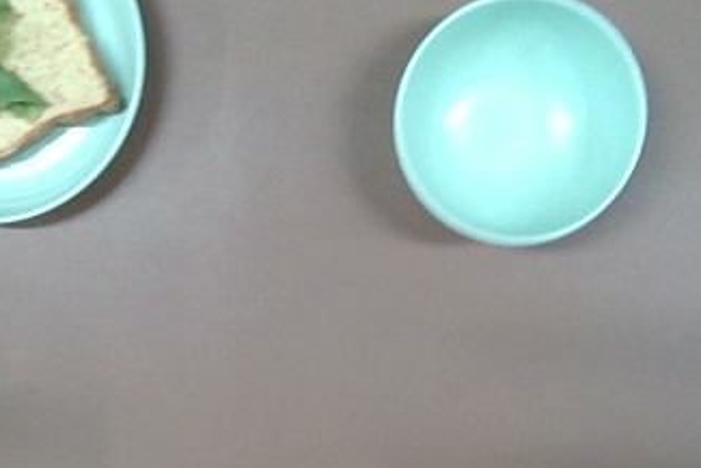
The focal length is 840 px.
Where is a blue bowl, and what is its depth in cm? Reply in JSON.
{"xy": [523, 106], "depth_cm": 49.4}
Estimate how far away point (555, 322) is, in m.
0.52
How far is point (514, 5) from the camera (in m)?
0.45
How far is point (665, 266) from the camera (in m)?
0.51
